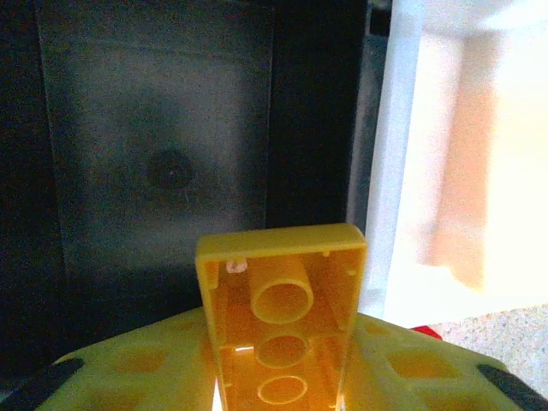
The additional distance from the camera to the point at (223,173), beyond the point at (292,374), is 8.6 cm.
The depth gap between the point at (354,282) and the farther point at (38,141) is 6.1 cm.
The distance of the point at (38,141) from the point at (354,282) is about 13.0 cm.
The camera sees the point at (279,98) at a depth of 15.7 cm.
In this image, the depth of the point at (528,142) is roughly 16.7 cm.
From the lens, the point at (16,184) is about 11.1 cm away.
Going straight from the point at (223,173) to the point at (292,374) covers 10.8 cm.
